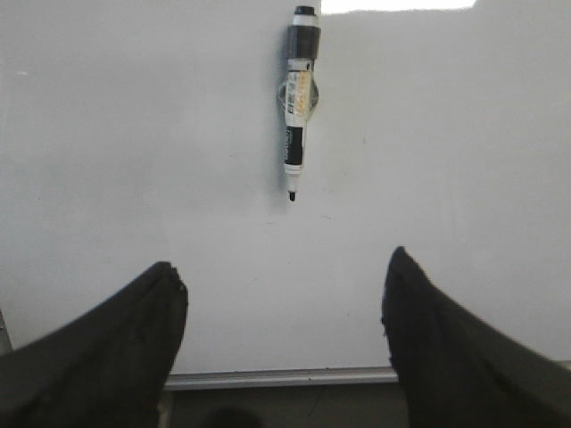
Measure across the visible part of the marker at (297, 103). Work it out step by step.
Actual span ≈ 2.5 cm
Edges: (282, 103), (315, 104)
Apparent span = √((315 - 282)² + (104 - 103)²) = 33 px
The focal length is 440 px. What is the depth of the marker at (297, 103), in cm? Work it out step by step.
Depth = focal length × actual span / apparent span = 440 × 2.5 / 33 = 33.3 cm
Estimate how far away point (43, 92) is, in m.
0.328
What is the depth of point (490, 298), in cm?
38.7
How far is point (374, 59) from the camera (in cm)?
32.0
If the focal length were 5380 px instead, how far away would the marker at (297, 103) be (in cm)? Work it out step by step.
Depth = focal length × actual span / apparent span = 5380 × 2.5 / 33 = 407.6 cm
